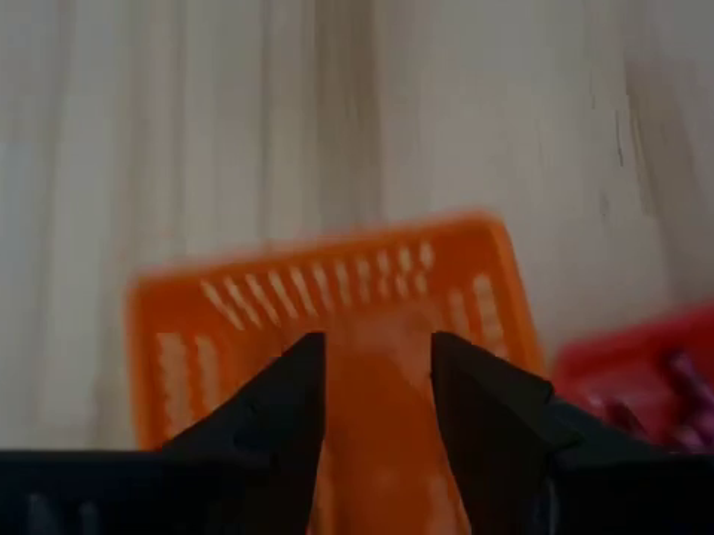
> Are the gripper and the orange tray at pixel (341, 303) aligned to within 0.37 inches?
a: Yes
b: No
b
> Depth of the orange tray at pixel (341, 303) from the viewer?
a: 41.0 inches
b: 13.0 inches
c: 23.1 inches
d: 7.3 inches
d
